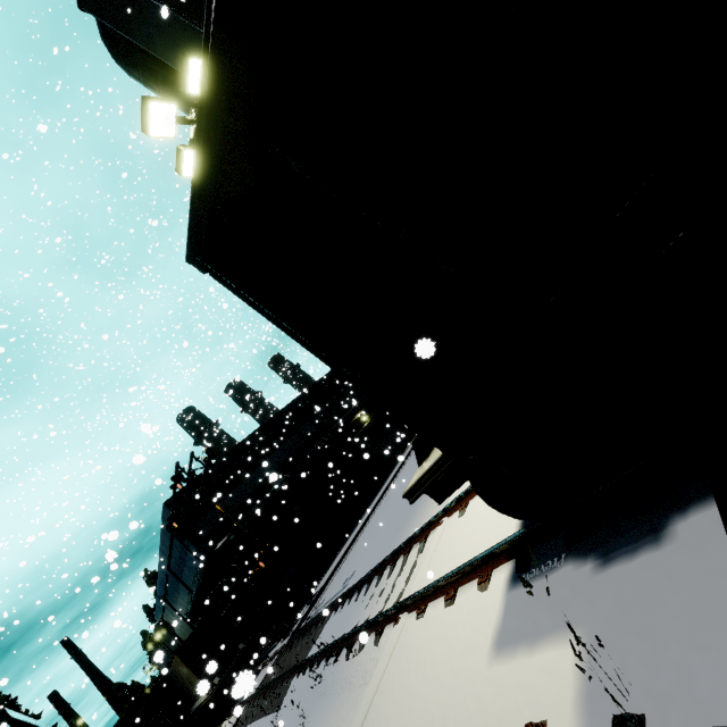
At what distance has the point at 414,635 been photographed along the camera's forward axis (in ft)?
17.1

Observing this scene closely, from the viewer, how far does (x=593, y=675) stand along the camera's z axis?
2342 mm

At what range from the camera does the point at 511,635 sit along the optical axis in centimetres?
332

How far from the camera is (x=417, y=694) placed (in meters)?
4.09

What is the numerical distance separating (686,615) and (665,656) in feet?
0.85

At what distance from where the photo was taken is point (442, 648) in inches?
168

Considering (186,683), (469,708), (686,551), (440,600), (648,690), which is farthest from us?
(186,683)

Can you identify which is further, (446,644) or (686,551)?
(446,644)

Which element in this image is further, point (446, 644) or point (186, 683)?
point (186, 683)

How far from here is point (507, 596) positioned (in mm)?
3770

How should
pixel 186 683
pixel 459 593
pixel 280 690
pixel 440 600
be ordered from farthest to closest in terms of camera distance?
pixel 186 683 → pixel 280 690 → pixel 440 600 → pixel 459 593

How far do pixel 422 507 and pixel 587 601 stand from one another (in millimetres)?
9700

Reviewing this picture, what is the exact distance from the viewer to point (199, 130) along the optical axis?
319 centimetres

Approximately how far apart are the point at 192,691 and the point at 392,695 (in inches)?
983

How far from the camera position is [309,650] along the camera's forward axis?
12.3 metres

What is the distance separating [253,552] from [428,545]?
1998 cm

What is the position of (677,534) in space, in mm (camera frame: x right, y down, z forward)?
(2152, 1171, 2490)

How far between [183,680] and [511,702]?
27.4 metres

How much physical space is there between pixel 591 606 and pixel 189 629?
46538mm

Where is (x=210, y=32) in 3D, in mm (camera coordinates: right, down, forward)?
(-1155, -2503, 2748)

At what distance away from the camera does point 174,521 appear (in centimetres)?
1853

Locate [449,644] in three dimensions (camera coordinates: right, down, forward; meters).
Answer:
(0.99, 3.24, 4.18)

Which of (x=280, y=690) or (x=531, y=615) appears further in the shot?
(x=280, y=690)
